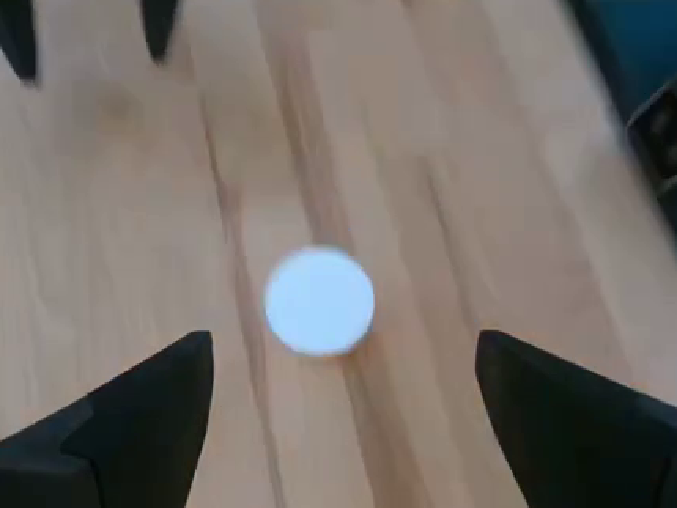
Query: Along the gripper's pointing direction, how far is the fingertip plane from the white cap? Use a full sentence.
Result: Only counting the approach direction, the white cap is forward of the fingertip plane by 10 cm.
